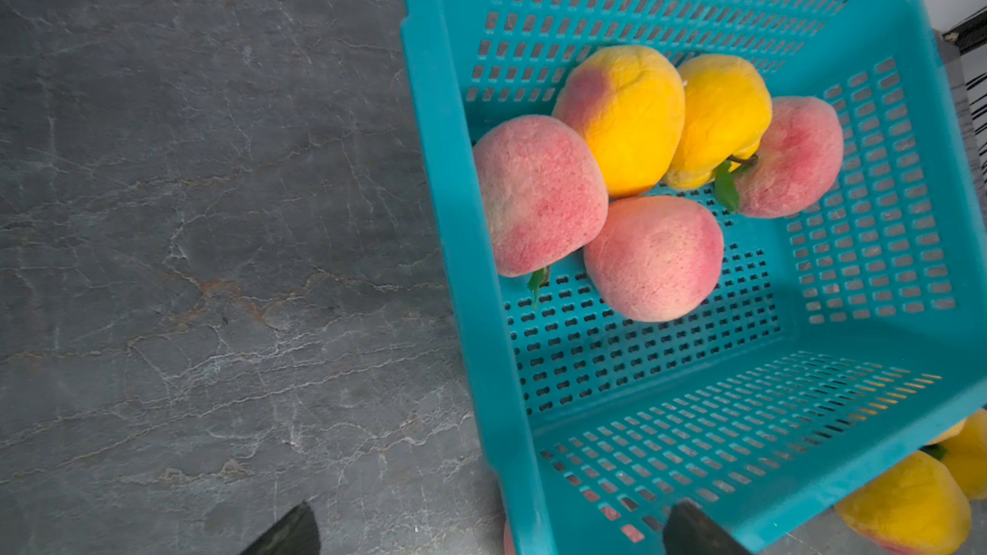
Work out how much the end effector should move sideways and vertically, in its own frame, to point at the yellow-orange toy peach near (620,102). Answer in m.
0.068 meters right, 0.092 meters up

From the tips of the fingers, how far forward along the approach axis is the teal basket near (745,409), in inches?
approx. 4.6 inches

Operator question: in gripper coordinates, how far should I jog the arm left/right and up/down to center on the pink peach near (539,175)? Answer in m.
0.021 meters right, 0.065 meters up

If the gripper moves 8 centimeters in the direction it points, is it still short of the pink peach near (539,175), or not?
yes

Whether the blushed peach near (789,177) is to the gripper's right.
yes

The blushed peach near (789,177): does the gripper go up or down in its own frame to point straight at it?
up

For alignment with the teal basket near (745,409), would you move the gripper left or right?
right

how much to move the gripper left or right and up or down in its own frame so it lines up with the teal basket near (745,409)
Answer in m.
0.157 meters right, 0.066 meters down

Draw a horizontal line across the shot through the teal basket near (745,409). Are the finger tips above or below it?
below

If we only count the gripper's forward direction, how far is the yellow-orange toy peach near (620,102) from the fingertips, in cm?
approx. 15.5 centimeters

